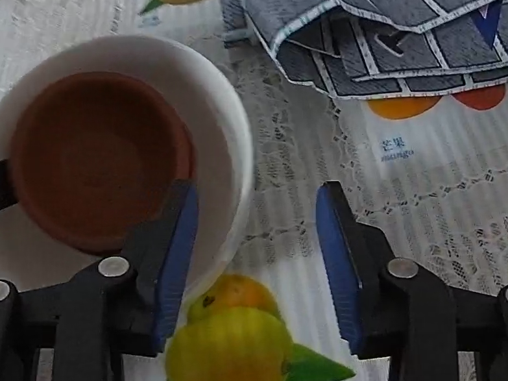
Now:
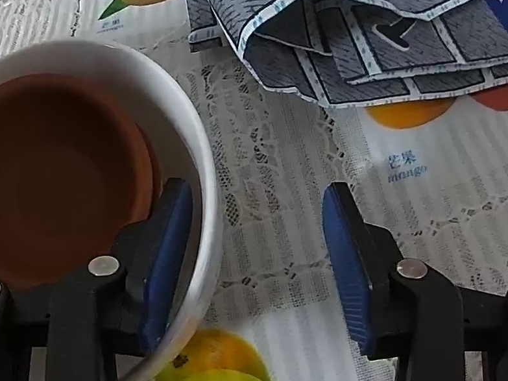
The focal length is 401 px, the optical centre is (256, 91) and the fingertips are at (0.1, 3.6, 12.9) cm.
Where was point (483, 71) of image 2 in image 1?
[464, 76]
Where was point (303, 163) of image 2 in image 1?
[314, 142]
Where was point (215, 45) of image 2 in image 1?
[245, 44]
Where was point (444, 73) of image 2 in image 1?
[431, 76]
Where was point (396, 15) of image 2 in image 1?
[393, 28]
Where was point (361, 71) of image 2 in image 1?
[363, 71]
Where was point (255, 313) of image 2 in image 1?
[272, 262]
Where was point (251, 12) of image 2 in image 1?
[281, 23]
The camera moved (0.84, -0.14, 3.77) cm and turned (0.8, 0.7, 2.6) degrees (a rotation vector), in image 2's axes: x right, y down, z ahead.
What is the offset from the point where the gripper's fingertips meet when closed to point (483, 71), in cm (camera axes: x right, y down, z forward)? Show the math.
Match in image 1: (464, 76)
Lens distortion: too large to triangulate
Depth ≈ 15.1 cm
Right of the camera ≈ 9.7 cm
Down from the camera ≈ -0.9 cm
From the fingertips = (right, down, depth) − fingertips = (9.7, -0.9, 15.1) − (0.1, 3.6, 12.9) = (9.6, -4.5, 2.2) cm
Between the fingers? no
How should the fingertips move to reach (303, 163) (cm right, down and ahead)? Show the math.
Match in image 1: (314, 142)
Lens distortion: small
With the camera's turn undone = (314, 142) rotated by (-0.8, -0.7, -2.6) degrees = (311, 145)
Parallax in y = 145 − 163 = -18 px
Pixels from centre = 145 − 91 = 54 px
Depth = (focal length × move down − pixels from centre × move ahead) ÷ parallax = (401 × (-0.14) − 54 × 3.77) ÷ (-18) = (-56.14 − 203.58) ÷ (-18) = -259.72 ÷ (-18) = 14.4 cm
Right of the camera = (x − centre x) × depth ÷ focal length = (303 − 256) × 14.4 ÷ 401 = 1.7 cm
Down from the camera = (y − centre y) × depth ÷ focal length = (163 − 91) × 14.4 ÷ 401 = 2.6 cm
From the fingertips = (right, down, depth) − fingertips = (1.7, 2.6, 14.4) − (0.1, 3.6, 12.9) = (1.6, -1.0, 1.5) cm
Between the fingers? no
